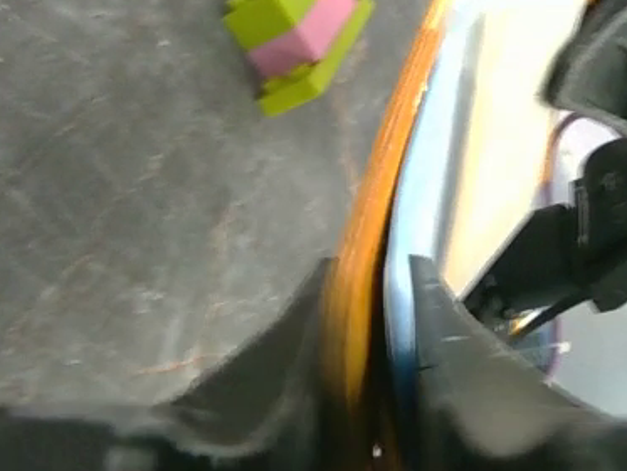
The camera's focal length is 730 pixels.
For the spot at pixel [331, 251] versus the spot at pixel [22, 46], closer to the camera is the spot at pixel [22, 46].
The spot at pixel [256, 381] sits 8.7 cm from the camera.
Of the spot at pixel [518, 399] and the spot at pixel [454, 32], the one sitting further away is the spot at pixel [454, 32].
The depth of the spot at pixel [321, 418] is 8.7 cm.
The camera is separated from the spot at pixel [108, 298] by 25.2 cm.
